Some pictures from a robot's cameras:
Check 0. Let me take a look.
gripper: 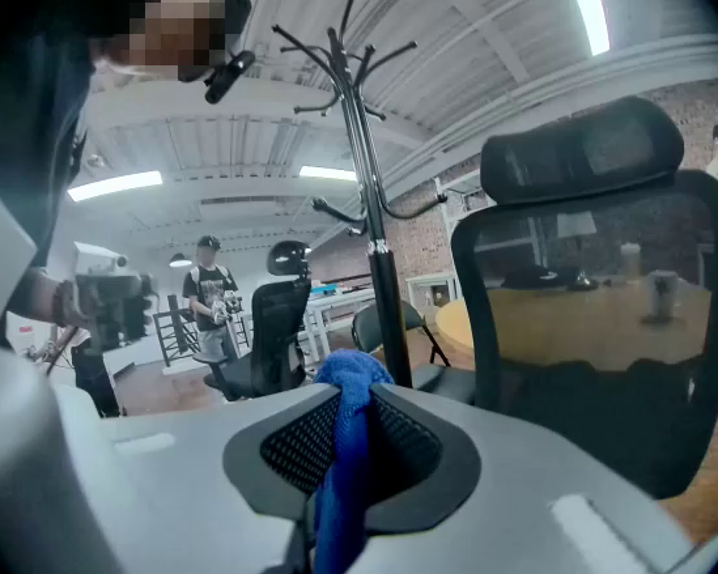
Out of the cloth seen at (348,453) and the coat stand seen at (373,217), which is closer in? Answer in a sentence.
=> Comparing the cloth seen at (348,453) with the coat stand seen at (373,217), the nearer to the camera is the cloth.
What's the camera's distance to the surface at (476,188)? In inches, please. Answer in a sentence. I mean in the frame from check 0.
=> The distance from the camera to the surface at (476,188) comes out to 76.1 in.
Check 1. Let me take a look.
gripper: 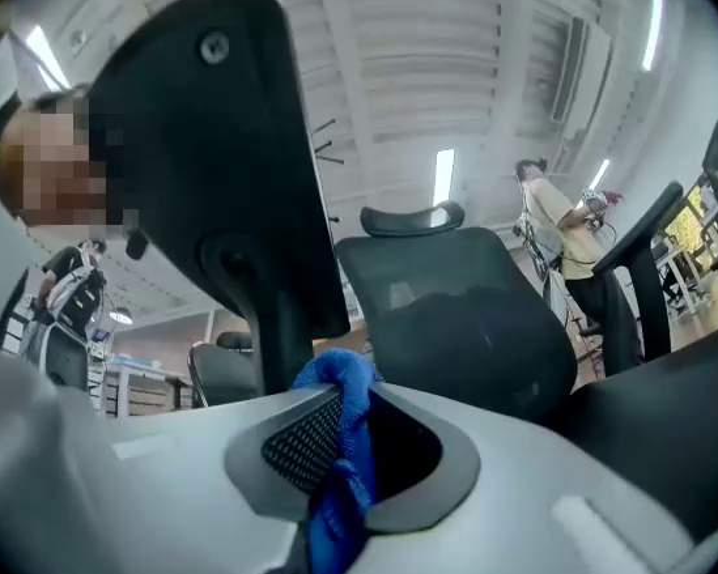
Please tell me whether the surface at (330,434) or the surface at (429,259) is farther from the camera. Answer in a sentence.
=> Comparing how far the surface at (330,434) and the surface at (429,259) are from the camera, the farther is the surface at (429,259).
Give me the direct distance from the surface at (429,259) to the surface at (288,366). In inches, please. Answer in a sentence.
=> The segment joining the surface at (429,259) and the surface at (288,366) has a length of 17.1 in.
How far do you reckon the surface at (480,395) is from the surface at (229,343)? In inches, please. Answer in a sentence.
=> Going straight from the surface at (480,395) to the surface at (229,343) covers 65.3 in.
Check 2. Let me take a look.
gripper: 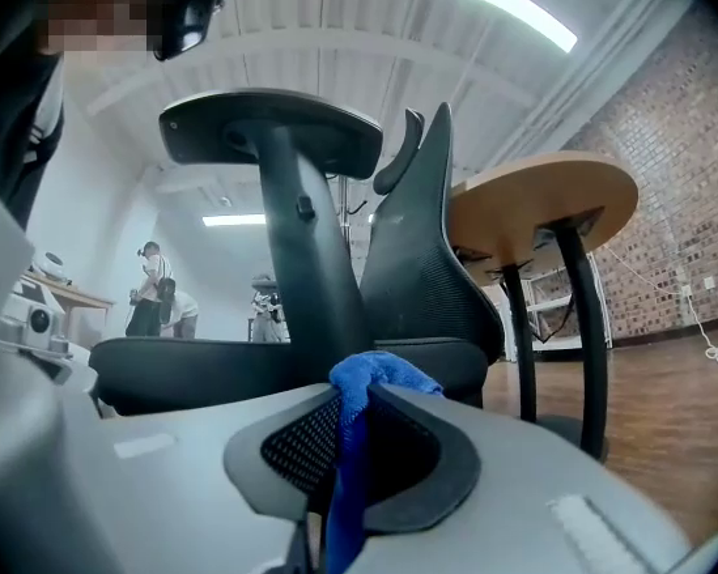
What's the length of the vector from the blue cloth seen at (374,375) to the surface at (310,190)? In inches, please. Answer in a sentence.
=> The distance separating the blue cloth seen at (374,375) and the surface at (310,190) is roughly 5.4 in.
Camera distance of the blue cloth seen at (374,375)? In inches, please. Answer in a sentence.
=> From where the picture was taken, the blue cloth seen at (374,375) is about 4.2 in away.
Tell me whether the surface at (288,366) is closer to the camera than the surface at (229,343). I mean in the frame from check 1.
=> yes
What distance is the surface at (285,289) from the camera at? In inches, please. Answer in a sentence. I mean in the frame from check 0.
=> The surface at (285,289) lies at roughly 36.2 in from the camera.
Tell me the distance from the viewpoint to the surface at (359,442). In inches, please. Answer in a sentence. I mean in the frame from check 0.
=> Measured from the camera, the surface at (359,442) is 3.5 in away.
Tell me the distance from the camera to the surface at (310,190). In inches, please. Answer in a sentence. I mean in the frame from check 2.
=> The range from the camera to the surface at (310,190) is 5.5 in.
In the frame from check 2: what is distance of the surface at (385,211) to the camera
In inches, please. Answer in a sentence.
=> The camera sees the surface at (385,211) at a depth of 23.9 in.
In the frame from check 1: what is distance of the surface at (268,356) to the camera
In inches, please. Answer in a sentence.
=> The estimated depth of the surface at (268,356) from the camera is 4.9 in.
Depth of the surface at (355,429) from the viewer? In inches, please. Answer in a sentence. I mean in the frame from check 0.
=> The range from the camera to the surface at (355,429) is 3.5 in.
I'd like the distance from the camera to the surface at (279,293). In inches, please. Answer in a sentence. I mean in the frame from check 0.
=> Along the camera's viewing axis, the surface at (279,293) is 35.0 in out.
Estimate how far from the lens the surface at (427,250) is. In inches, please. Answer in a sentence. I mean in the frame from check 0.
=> The depth of the surface at (427,250) is 108.3 in.
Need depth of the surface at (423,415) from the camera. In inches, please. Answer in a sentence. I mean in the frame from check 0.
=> The distance from the camera to the surface at (423,415) is 2.6 in.
